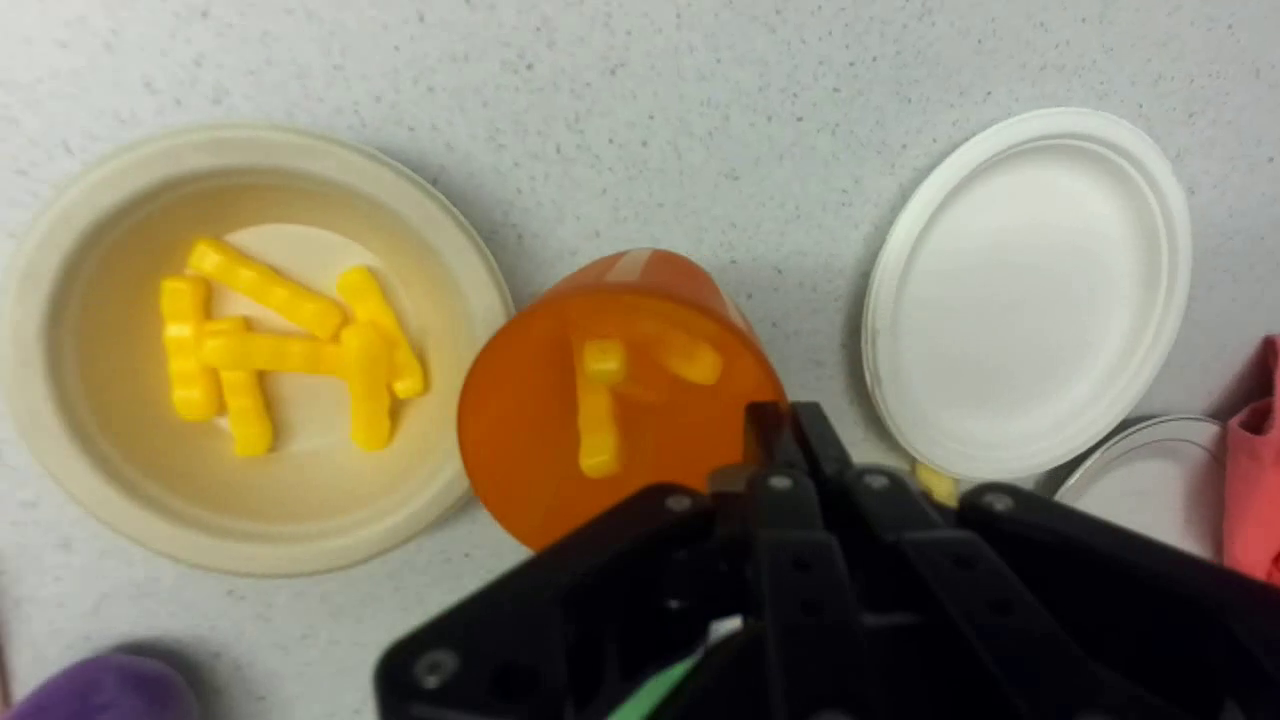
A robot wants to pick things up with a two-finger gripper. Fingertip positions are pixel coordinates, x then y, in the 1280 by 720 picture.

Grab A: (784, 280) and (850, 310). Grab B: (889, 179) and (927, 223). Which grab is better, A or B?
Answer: B

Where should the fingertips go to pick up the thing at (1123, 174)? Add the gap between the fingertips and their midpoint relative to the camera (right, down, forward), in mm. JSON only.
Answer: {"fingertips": [[1108, 267], [1200, 208]], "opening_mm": 59, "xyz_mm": [262, -63, 376]}

